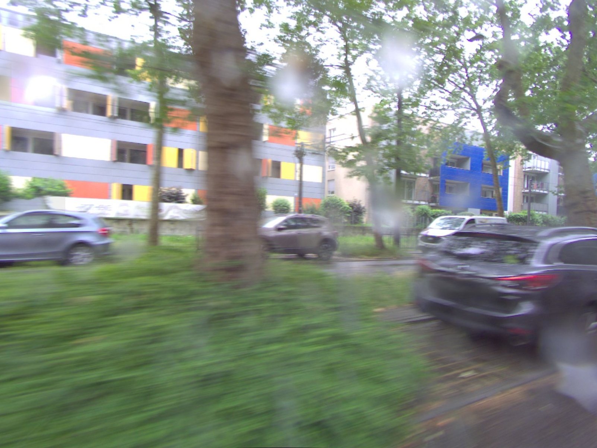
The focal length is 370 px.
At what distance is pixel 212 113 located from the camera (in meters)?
3.80

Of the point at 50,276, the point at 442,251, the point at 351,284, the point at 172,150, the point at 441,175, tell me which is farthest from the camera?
the point at 441,175

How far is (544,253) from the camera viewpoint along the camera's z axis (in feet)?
13.0

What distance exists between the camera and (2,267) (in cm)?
848

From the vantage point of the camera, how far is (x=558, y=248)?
12.9ft

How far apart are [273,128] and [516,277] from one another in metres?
3.80

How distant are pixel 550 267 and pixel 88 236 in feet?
32.8

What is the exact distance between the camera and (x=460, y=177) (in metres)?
42.3

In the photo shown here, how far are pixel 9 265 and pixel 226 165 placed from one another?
25.7 ft

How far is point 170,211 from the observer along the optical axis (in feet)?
69.8

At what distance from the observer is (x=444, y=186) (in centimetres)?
4317

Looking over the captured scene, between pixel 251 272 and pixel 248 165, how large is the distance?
1096mm

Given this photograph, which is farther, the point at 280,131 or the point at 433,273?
the point at 280,131

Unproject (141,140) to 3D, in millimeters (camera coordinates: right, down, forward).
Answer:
(-11196, -5734, 25799)

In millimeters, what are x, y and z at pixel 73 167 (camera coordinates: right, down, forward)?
(-14275, -3470, 22677)

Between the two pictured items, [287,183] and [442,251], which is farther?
[287,183]

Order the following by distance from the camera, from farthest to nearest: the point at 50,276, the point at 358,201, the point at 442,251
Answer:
the point at 358,201, the point at 50,276, the point at 442,251

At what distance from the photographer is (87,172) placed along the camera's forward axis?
2308 cm

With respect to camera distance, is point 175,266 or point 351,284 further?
point 351,284

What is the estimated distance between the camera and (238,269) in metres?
3.81

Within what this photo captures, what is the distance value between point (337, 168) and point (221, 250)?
37.1m

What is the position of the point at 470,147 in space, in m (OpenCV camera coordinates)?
(19.37, -8.31, 42.56)

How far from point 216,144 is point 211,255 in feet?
3.63
